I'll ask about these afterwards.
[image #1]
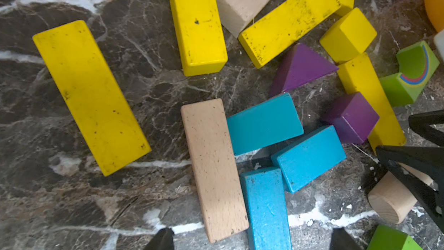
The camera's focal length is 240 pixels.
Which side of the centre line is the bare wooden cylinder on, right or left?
right

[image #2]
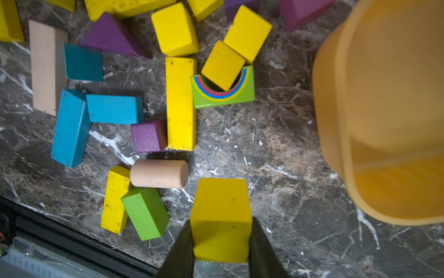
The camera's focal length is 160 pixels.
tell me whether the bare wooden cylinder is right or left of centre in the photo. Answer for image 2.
left

